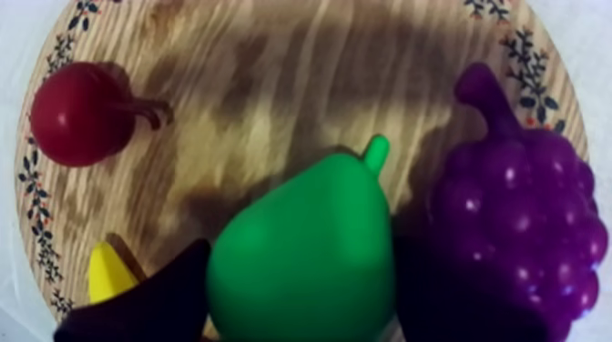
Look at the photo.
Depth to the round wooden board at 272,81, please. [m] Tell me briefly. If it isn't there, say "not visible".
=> I'd say 0.14 m.
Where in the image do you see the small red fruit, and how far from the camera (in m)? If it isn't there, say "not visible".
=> 77,114, 0.11 m
